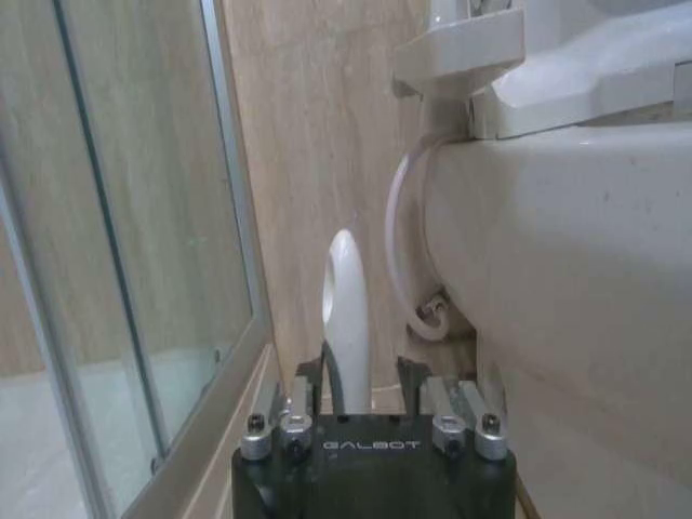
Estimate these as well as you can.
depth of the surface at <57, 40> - 33.6 centimeters
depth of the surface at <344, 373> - 17.6 centimeters
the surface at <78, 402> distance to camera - 32.6 centimeters
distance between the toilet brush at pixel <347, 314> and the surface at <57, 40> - 36.5 centimeters
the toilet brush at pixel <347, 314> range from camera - 17.8 centimeters
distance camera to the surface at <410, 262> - 71.5 centimeters
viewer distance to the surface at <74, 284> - 33.3 centimeters
